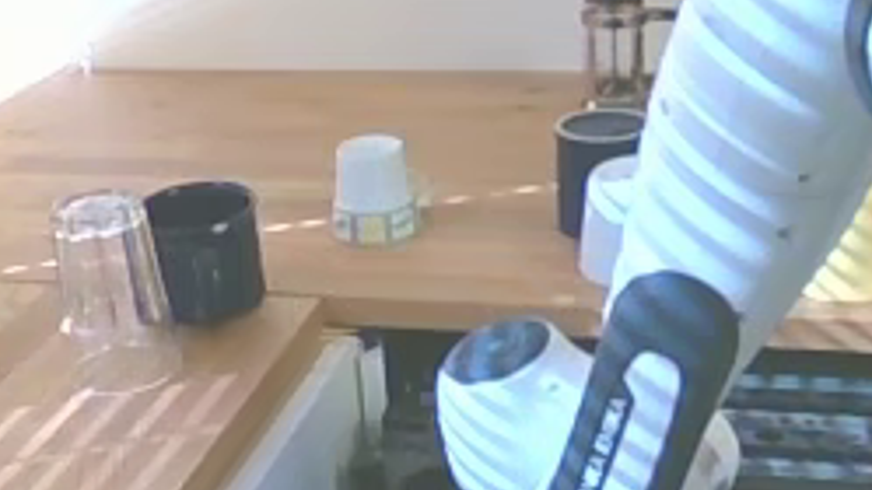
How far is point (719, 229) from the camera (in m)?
0.666
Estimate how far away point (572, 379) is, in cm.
82.0
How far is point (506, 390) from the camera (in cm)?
81.0
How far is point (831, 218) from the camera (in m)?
0.665
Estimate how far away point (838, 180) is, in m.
0.655
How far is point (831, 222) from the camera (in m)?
0.666
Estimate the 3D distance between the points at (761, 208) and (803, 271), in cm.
3.8
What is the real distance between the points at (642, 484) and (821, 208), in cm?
16.8
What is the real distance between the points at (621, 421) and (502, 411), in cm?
11.9
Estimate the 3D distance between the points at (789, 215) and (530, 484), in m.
0.262
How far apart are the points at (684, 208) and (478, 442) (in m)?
0.223
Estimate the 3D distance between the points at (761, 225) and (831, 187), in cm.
3.7
